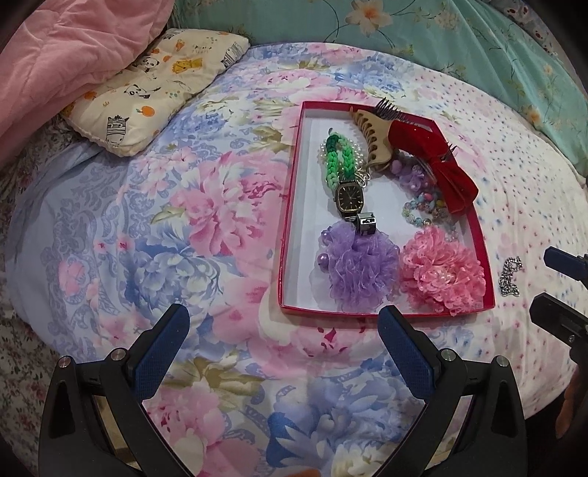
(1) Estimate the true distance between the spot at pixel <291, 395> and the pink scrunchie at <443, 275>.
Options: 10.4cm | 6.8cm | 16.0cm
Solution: 16.0cm
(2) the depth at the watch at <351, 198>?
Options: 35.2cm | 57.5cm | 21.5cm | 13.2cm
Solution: 21.5cm
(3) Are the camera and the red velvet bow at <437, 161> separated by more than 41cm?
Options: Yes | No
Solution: No
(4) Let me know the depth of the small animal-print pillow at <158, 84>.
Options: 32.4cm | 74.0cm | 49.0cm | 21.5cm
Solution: 32.4cm
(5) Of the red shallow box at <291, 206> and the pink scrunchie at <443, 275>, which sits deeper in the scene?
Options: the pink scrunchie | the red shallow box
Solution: the red shallow box
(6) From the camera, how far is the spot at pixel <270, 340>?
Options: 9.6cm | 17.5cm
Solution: 17.5cm
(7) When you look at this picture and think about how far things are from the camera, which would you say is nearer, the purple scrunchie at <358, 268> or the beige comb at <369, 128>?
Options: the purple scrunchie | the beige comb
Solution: the purple scrunchie
